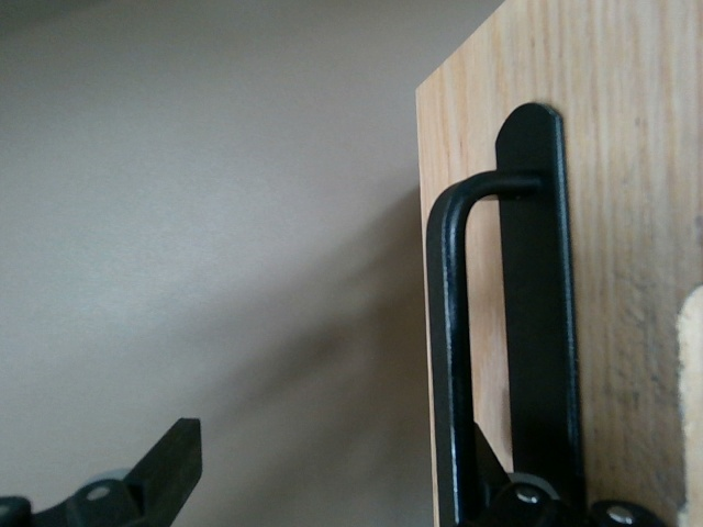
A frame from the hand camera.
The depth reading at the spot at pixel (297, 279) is 0.355 m.
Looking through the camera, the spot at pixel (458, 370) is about 0.110 m away.
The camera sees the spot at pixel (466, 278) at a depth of 0.114 m.
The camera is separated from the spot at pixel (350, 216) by 0.367 m.
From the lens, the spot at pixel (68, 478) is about 0.311 m away.
